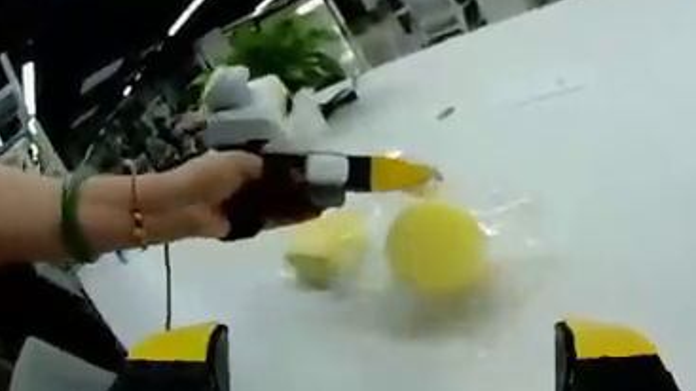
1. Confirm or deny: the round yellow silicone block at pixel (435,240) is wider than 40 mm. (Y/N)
Y
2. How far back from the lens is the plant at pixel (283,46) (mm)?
896 mm
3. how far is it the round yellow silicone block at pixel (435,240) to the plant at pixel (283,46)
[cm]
72.6 cm
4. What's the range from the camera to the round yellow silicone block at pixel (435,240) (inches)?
12.2 in
